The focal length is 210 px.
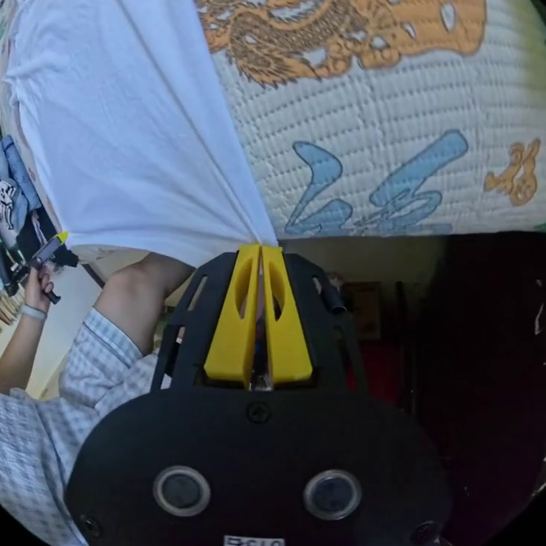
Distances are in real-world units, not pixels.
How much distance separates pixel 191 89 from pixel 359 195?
12.0 centimetres

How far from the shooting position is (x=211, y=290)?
3.40 inches

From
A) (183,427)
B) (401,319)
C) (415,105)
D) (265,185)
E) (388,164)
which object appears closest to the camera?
(183,427)

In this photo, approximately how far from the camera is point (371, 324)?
0.65 meters

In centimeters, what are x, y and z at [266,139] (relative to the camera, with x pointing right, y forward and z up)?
(-0.3, 10.1, 7.4)

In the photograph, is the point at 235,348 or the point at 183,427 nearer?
the point at 183,427

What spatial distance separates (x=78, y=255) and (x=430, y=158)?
767mm

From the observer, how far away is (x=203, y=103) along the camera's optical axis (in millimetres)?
92

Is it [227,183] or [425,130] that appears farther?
[227,183]

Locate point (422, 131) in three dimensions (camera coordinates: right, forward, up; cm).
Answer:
(7.7, 7.3, 6.8)

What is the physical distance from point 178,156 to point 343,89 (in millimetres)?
113

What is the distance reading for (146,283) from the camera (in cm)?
36.3

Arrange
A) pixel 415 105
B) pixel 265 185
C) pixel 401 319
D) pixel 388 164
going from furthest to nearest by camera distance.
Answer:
pixel 401 319 > pixel 265 185 > pixel 388 164 > pixel 415 105

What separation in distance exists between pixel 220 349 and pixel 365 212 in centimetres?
11.4

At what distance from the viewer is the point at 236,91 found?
0.278ft

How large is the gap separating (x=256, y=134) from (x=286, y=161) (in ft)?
0.08

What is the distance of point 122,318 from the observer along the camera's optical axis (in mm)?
307

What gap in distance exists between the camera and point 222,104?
92 millimetres

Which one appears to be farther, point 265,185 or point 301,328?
point 265,185

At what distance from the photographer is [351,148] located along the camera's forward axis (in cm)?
9.2

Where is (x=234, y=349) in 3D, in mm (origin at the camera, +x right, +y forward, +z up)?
(-13, 67, -26)

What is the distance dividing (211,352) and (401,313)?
783 millimetres

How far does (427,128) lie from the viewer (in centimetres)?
7.1
